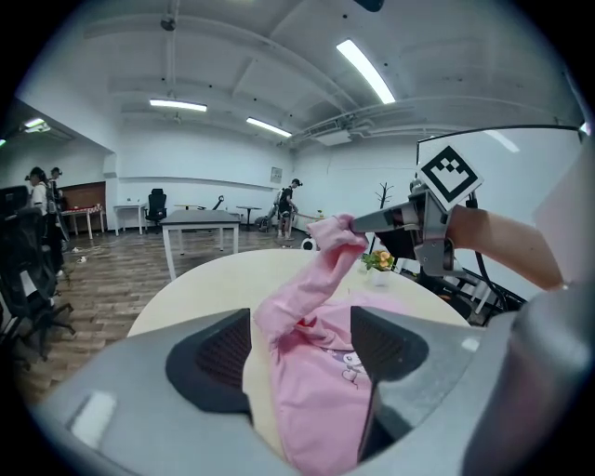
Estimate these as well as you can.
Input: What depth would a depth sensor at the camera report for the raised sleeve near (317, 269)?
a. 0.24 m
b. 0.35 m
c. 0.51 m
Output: a.
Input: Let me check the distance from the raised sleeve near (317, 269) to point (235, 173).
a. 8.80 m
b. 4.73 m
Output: b.
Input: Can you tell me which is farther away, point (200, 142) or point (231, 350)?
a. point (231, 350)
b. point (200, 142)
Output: b.
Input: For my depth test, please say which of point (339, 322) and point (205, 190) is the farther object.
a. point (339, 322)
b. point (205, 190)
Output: b.
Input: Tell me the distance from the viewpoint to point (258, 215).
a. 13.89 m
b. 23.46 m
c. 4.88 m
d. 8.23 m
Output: c.
